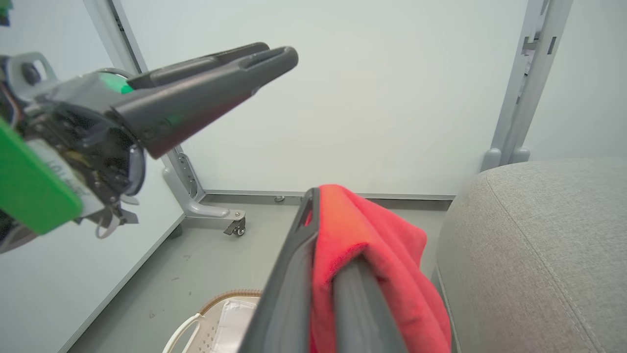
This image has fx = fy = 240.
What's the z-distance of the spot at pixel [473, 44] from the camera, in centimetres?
Close to 50.7 centimetres.

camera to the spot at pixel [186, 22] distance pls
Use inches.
I'd say 23.1 inches.

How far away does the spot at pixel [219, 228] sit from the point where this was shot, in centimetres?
It's roughly 83.7 centimetres from the lens.

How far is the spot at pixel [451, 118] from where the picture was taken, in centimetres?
I'd say 59.9 centimetres.

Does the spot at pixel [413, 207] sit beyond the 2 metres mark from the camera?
no

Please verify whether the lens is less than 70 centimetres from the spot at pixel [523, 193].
yes

